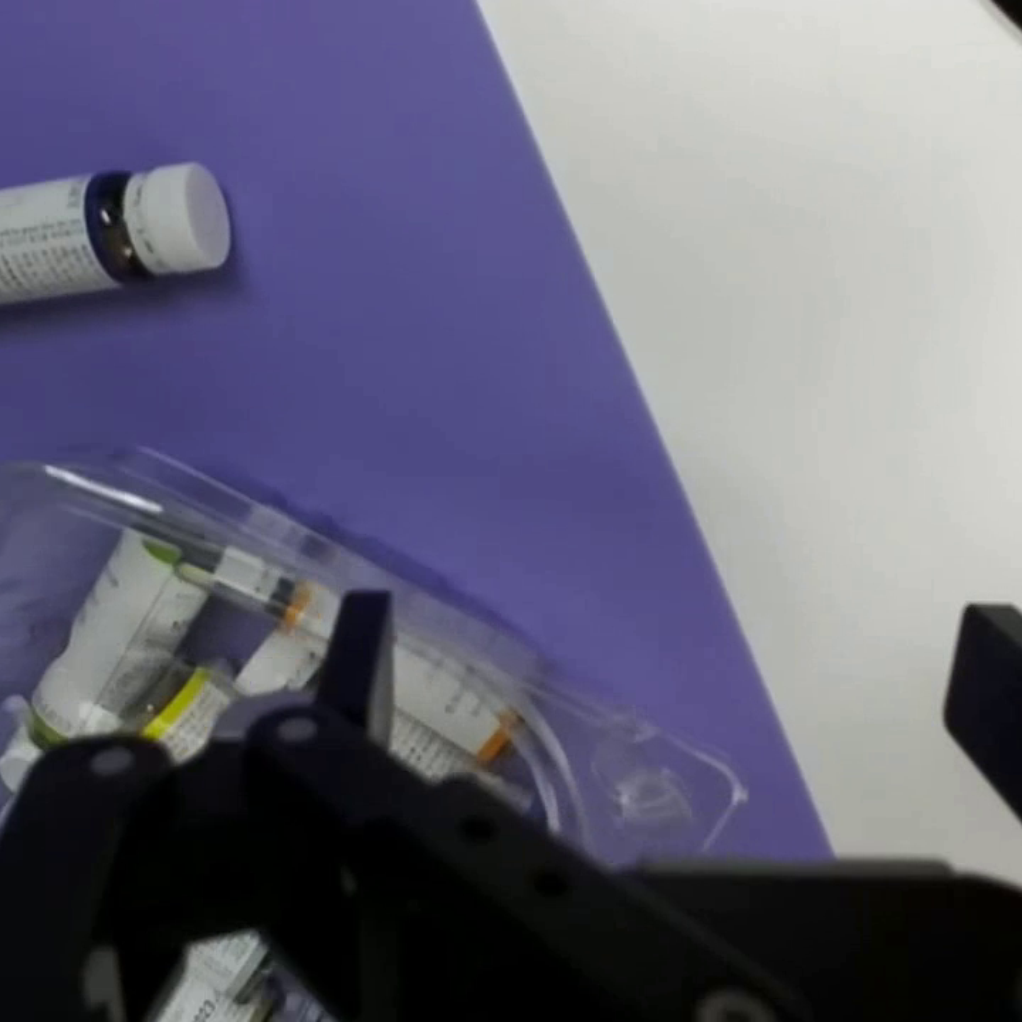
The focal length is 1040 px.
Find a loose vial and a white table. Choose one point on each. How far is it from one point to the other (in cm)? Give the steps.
Loose vial: at (10, 243), depth ≈ 22.1 cm
White table: at (775, 283), depth ≈ 21.7 cm
Offset in the image plane ≈ 16.1 cm
Depth offset = 22.1 - 21.7 = 0.4 cm
Total distance = sqrt(offset in the image plane^2 + depth offset^2) = sqrt(16.1^2 + 0.4^2) = 16.1 cm
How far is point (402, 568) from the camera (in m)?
0.250
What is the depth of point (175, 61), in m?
0.228
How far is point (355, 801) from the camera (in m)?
0.098
